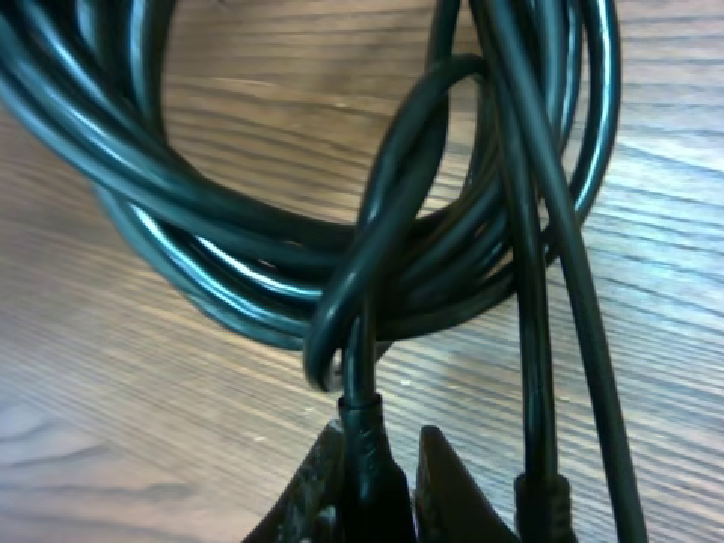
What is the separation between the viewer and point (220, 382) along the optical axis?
0.652 ft

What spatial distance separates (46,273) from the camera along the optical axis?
9.34 inches

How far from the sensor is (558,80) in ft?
0.275

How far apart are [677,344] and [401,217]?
0.113 meters

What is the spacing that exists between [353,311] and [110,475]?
0.192 meters

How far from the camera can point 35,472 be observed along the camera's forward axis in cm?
23.2

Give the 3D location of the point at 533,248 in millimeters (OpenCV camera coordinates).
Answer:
(30, -4, 84)

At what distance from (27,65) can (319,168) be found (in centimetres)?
12.6

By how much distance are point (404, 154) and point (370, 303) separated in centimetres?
2.6

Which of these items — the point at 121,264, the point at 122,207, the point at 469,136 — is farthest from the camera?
the point at 121,264

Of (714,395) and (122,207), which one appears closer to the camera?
(122,207)

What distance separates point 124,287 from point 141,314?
0.049 feet

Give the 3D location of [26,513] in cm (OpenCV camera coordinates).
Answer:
(-15.2, 11.0, 23.2)

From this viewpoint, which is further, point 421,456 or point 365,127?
point 365,127

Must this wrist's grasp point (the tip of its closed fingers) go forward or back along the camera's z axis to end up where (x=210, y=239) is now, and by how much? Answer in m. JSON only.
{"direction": "back", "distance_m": 0.019}

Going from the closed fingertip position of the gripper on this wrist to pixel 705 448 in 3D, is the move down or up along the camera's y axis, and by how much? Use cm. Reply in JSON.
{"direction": "down", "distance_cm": 1.8}

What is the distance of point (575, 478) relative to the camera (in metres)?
0.149

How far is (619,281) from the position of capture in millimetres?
148

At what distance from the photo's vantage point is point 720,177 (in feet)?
0.457

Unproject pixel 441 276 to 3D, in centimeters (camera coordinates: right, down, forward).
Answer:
(1.5, 0.1, 9.0)

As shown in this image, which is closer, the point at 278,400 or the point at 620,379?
the point at 620,379

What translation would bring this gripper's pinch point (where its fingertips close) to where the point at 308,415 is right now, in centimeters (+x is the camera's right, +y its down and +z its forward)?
(-2.6, 1.9, 8.9)

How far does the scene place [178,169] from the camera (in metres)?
0.072

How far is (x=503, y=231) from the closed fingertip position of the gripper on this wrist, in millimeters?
47

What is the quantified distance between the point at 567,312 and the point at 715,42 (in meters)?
0.095

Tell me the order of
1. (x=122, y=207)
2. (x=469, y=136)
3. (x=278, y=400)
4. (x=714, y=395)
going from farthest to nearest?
(x=278, y=400)
(x=469, y=136)
(x=714, y=395)
(x=122, y=207)

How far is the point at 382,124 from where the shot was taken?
0.180 m
